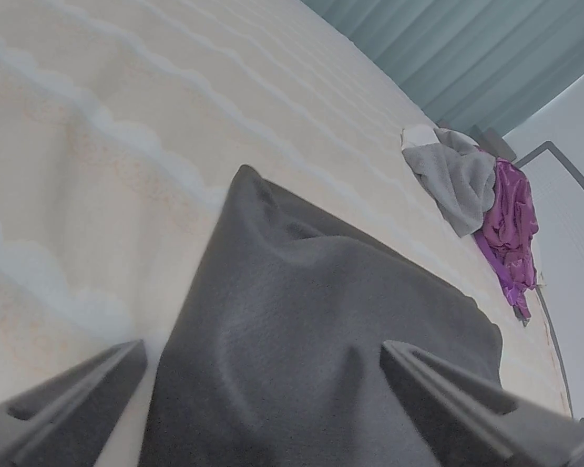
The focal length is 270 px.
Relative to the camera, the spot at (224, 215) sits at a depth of 12.5 centimeters.
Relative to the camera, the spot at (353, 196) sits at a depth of 22.1 centimeters.
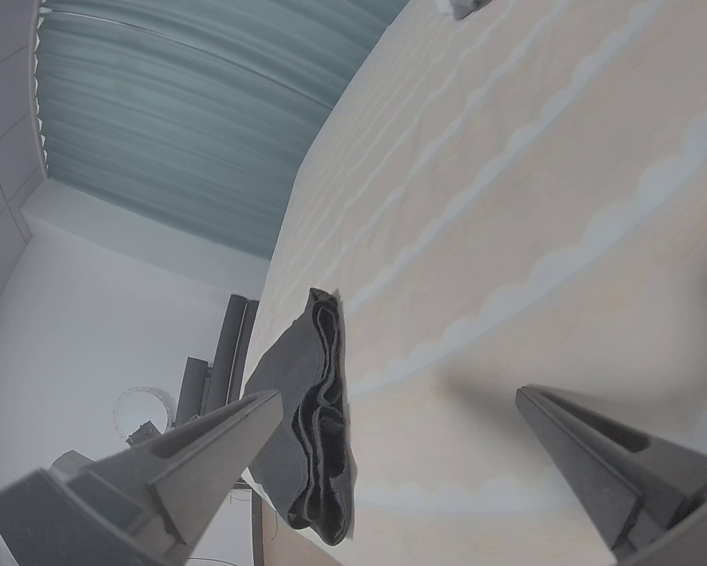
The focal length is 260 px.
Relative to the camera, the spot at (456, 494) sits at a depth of 9.1 centimeters.
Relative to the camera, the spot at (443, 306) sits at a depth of 13.6 centimeters.
